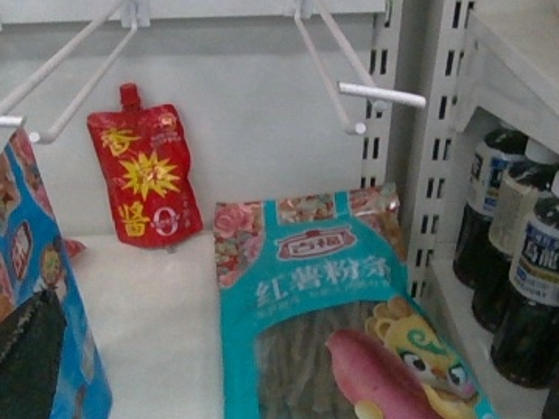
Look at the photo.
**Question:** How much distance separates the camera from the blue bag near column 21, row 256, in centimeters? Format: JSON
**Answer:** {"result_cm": 39.4}

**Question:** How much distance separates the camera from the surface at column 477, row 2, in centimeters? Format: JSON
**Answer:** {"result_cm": 59.5}

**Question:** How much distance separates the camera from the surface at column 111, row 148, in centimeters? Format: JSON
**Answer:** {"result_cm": 62.7}

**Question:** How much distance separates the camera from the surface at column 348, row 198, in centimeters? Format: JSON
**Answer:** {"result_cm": 68.1}

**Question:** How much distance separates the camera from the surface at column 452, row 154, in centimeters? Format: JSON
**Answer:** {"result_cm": 68.6}

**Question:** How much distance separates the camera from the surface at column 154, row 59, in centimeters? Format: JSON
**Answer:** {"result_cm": 59.3}

